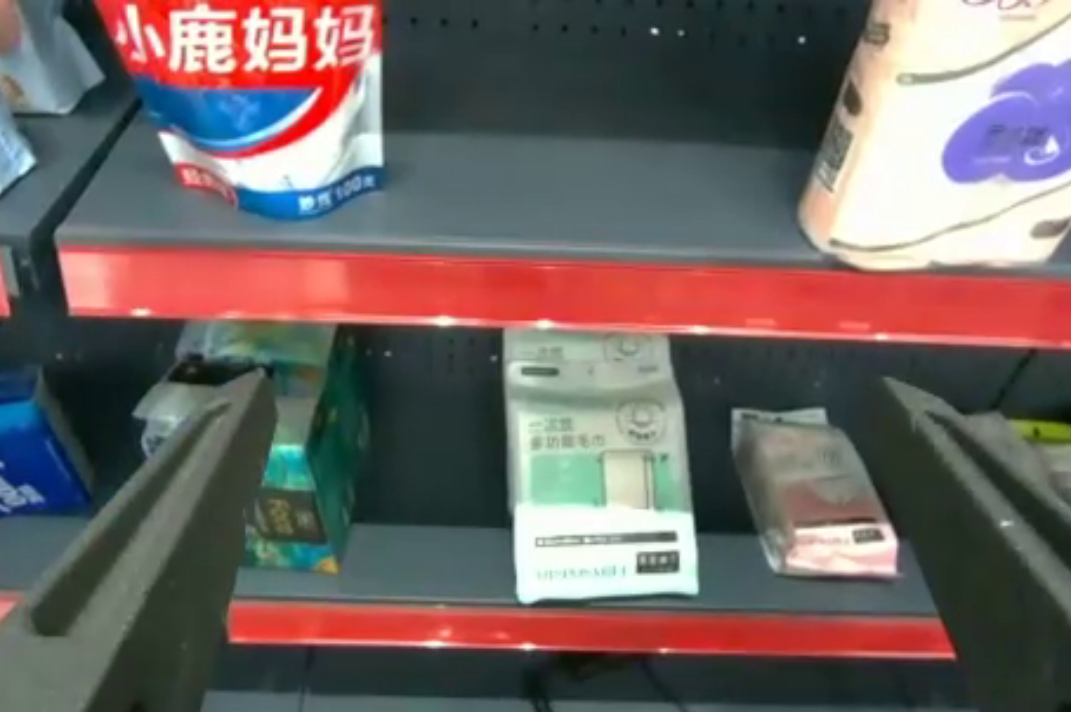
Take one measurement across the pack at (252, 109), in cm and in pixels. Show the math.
True size ≈ 12.7 cm
Edge pixels: (147, 109), (380, 109)
Apparent size = 380 - 147 = 233 px
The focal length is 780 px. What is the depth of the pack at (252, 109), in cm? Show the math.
Distance = focal length * true size / apparent size = 780 * 12.7 / 233 = 42.5 cm
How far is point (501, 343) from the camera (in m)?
0.83
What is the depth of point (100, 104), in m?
0.52
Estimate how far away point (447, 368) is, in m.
0.85
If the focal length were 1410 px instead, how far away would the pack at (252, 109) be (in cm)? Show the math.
Distance = focal length * true size / apparent size = 1410 * 12.7 / 233 = 76.9 cm
